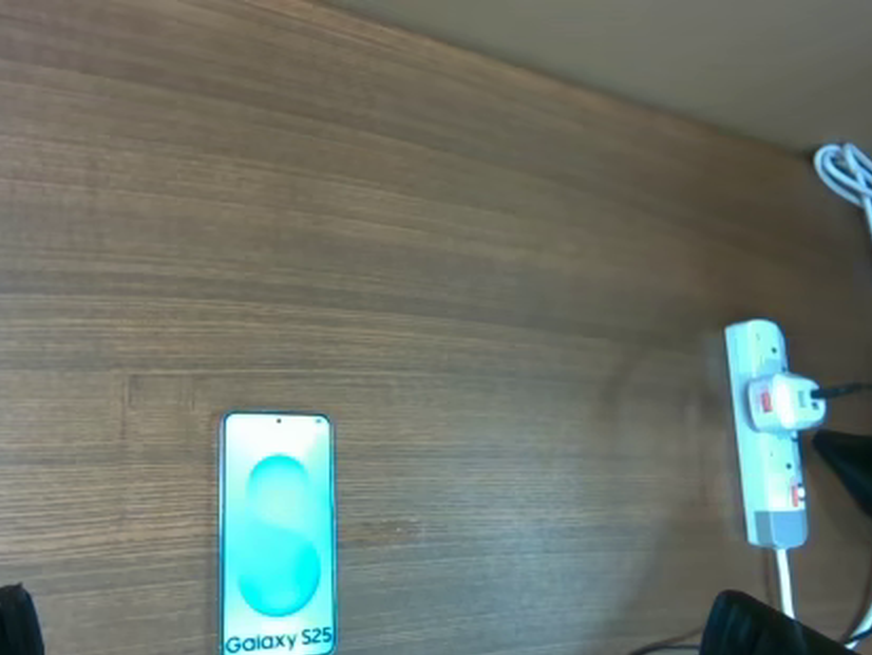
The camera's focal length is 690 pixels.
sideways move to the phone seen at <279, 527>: 6.1 cm left.
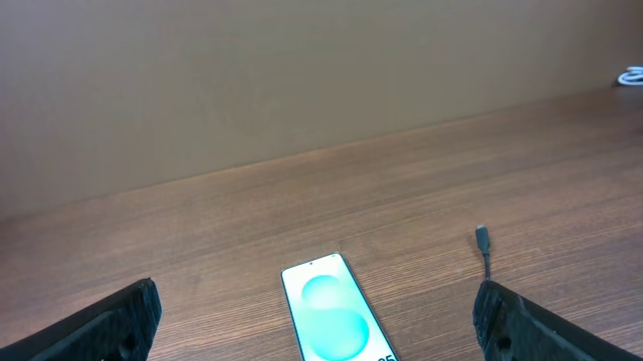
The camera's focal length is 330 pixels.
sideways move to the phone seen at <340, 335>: 1.5 cm right.
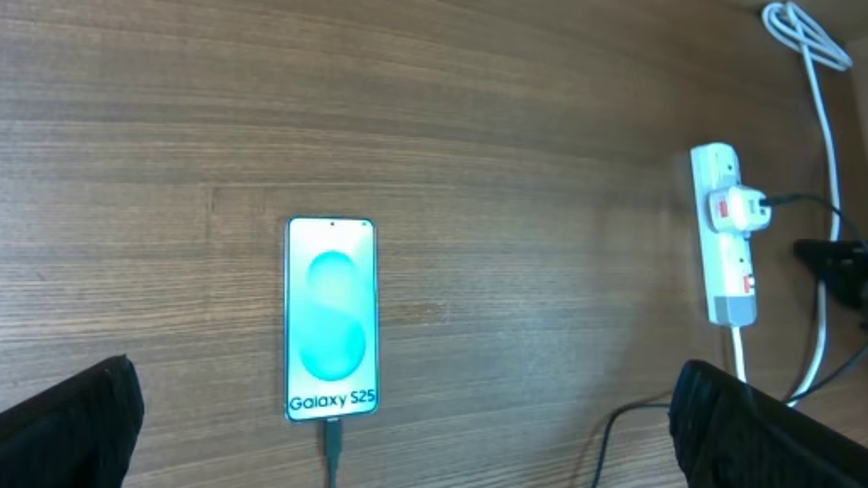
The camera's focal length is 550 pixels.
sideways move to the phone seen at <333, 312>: 6.1 cm left.
